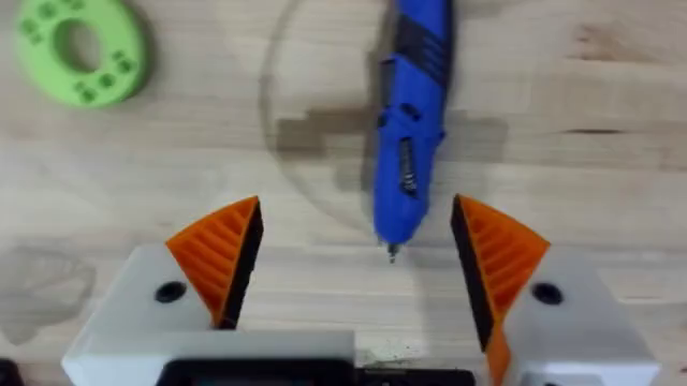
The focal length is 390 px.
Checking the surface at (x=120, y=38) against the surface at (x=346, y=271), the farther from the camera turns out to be the surface at (x=346, y=271).
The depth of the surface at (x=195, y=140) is 33 centimetres.
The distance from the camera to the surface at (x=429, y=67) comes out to 28 centimetres.
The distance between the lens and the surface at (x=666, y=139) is 34 centimetres.
